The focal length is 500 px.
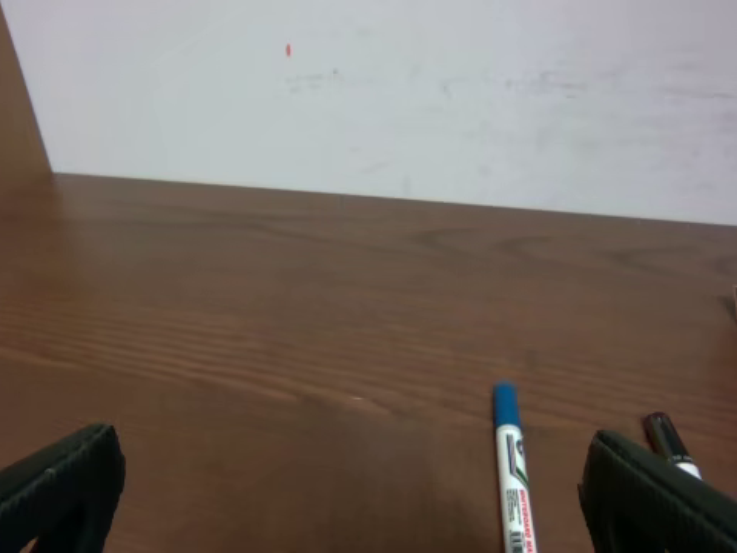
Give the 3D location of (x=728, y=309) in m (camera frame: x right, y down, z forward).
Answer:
(0.308, 0.028, 0.436)

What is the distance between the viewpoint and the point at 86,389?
0.340m

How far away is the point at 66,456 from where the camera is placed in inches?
3.01

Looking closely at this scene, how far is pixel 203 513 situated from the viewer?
263 millimetres

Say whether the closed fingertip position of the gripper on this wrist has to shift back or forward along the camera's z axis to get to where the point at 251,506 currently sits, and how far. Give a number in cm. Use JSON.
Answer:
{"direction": "forward", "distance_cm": 17.3}

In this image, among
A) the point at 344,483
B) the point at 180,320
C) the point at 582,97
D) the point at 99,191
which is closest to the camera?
the point at 344,483

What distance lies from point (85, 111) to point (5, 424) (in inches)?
19.40

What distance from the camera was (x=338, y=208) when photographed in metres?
0.610

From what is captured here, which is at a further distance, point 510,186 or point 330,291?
point 510,186

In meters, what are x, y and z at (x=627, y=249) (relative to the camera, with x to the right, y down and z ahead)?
(0.266, -0.028, 0.522)

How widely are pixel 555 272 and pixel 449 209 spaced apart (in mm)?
167

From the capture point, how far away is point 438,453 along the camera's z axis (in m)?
0.299

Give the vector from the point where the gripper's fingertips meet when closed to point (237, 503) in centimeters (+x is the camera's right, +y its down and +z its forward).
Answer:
(-6.7, 9.0, 17.3)

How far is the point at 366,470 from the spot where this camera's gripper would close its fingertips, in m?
0.209

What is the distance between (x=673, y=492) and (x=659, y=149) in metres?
0.573

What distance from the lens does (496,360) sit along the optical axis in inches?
14.72

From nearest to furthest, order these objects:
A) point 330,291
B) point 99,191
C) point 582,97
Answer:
1. point 330,291
2. point 582,97
3. point 99,191

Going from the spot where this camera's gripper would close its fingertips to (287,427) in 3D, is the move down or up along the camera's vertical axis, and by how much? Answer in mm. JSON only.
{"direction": "down", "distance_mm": 62}

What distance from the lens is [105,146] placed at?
67.9cm

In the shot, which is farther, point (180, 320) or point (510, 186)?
point (510, 186)

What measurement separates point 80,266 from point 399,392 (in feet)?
1.163

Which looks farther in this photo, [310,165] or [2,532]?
[310,165]

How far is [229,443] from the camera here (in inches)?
11.94

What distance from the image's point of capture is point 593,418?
32.7 centimetres

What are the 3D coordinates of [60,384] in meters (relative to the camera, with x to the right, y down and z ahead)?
(-0.220, 0.077, 0.345)

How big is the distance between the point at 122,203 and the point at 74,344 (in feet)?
0.951

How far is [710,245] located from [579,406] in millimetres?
318
